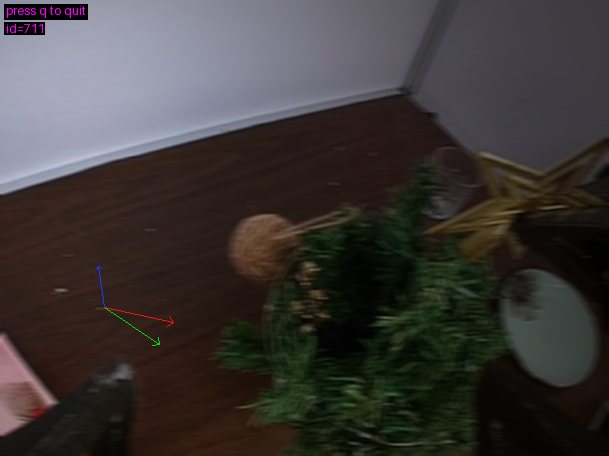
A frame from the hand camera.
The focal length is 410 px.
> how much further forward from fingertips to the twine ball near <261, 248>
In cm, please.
Still 18.3 centimetres.
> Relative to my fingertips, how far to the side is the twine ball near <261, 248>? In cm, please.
From here, 3.2 centimetres left.
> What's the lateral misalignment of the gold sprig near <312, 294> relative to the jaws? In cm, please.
From here, 0.4 centimetres right.
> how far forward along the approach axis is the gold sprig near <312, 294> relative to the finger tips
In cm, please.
That'd be 12.8 centimetres.
